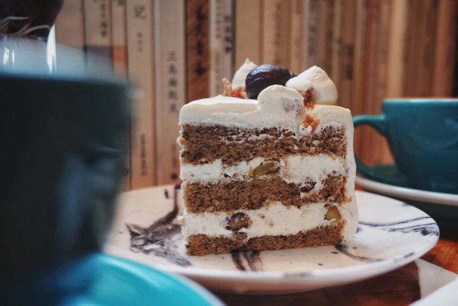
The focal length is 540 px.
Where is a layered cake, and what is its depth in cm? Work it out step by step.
Location: (267, 163)
Edge pixels: (223, 251), (316, 67)
Span in pixels = sqrt((316 - 223)^2 + (251 - 67)^2) = 206 px
True span: about 10.5 cm
Distance from the camera = focal length * true span / span in pixels = 540 * 10.5 / 206 = 27.5 cm
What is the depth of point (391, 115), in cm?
34.1
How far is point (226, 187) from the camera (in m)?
0.271
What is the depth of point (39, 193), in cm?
15.2
